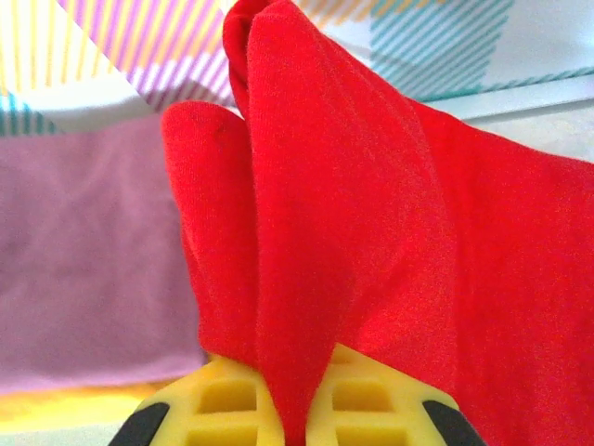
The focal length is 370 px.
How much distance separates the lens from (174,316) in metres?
0.221

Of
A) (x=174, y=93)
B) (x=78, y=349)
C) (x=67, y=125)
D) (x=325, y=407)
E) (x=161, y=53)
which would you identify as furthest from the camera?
(x=67, y=125)

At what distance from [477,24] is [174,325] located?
0.890ft

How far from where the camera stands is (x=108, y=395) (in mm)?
222

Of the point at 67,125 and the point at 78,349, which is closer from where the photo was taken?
the point at 78,349

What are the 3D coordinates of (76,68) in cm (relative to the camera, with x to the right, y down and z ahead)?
(-14.8, -10.7, 24.8)

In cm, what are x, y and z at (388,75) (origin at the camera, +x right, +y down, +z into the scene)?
(7.3, -11.2, 27.3)

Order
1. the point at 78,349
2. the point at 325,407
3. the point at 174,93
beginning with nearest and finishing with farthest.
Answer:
the point at 325,407 < the point at 78,349 < the point at 174,93

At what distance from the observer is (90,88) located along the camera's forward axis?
266 millimetres

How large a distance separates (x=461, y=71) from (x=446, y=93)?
0.024 m

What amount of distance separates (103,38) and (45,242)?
0.145 m

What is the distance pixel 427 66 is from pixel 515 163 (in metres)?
0.094

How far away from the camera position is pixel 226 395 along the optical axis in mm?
70

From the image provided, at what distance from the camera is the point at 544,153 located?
0.786 feet

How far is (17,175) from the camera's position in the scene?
26.7 cm

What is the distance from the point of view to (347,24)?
229mm

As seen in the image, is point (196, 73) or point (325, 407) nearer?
point (325, 407)

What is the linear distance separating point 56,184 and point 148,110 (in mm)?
88

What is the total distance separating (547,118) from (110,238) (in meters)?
0.322

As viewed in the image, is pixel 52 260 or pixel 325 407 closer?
pixel 325 407

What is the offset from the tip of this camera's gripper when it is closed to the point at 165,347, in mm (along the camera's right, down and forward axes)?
(-76, 39, 123)

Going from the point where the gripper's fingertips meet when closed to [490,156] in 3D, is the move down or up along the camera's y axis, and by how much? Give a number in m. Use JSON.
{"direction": "up", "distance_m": 0.079}

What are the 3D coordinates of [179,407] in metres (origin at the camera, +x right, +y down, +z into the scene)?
(-0.019, 0.031, 0.061)

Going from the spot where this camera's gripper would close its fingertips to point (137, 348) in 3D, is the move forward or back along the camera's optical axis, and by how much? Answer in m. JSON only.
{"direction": "forward", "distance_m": 0.125}

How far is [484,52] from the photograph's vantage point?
256 millimetres

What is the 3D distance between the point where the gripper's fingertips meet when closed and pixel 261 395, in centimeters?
2.8

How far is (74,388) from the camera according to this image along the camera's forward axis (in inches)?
8.77
